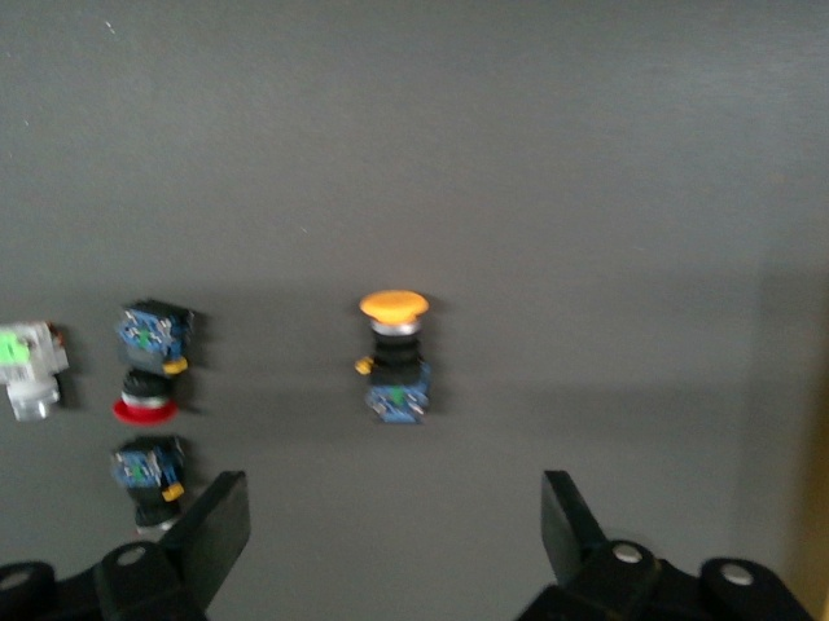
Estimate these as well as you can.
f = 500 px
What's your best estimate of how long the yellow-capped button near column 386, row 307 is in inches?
around 1.6 inches
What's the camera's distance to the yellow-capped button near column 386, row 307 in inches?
around 11.8 inches
